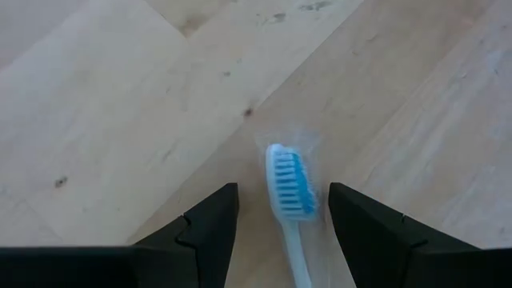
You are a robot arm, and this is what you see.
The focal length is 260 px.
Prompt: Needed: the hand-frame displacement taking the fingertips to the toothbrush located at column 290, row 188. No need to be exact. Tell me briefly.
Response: Estimate: 2 millimeters to the right, 9 millimeters up and 13 millimeters back.

